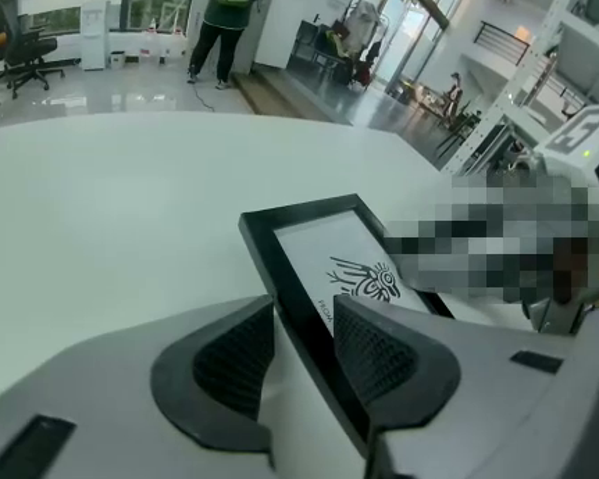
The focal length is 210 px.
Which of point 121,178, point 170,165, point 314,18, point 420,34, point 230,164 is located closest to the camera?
point 121,178

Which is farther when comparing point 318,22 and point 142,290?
point 318,22

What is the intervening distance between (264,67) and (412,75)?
4.467 m

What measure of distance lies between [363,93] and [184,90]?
10.397ft

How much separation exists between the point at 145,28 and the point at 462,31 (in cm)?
757.4

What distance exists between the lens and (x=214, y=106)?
1741 mm

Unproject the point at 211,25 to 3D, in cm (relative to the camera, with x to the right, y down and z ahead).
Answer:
(-91.3, -209.7, 134.3)

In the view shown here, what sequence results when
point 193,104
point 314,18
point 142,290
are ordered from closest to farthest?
point 142,290 → point 193,104 → point 314,18

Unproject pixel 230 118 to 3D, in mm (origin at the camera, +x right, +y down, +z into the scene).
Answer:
(-80, -134, 205)

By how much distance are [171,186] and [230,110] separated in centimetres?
215.6

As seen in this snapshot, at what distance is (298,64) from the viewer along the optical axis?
2749 mm

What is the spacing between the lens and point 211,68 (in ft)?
7.076

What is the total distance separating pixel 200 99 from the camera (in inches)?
68.14

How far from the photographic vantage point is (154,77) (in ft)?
5.578

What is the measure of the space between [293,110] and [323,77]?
1.780 metres

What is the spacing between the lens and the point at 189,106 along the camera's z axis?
1.607 metres

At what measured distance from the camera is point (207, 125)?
0.604ft

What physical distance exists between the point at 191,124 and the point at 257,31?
3167 mm

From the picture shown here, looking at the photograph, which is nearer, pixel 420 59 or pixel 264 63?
pixel 264 63

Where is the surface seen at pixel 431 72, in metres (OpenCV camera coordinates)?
(3.783, -4.501, 4.117)

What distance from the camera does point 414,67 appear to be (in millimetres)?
4004

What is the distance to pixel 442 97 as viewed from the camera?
4.539m

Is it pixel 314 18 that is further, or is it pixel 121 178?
pixel 314 18
